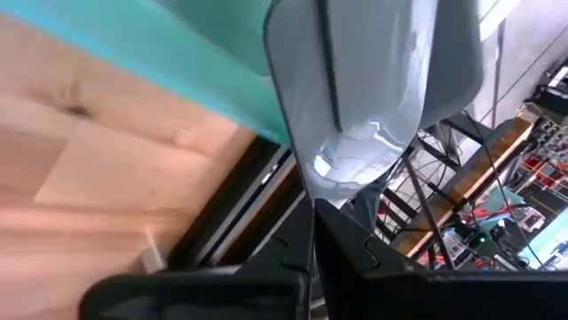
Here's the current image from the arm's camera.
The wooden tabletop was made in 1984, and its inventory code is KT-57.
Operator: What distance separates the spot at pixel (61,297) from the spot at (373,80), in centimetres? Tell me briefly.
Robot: Roughly 20.6 cm in a straight line.
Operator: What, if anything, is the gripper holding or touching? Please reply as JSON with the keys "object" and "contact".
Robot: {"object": "smooth grey, shiny item with rounded corners", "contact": "appears to be at the gripper's fingertips"}
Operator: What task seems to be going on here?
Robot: Apparently picking up or moving an object.
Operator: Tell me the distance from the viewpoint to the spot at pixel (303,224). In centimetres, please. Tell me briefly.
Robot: Roughly 8.2 cm.
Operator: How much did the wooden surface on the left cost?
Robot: Can't tell from the photo.
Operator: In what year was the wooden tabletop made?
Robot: 1984
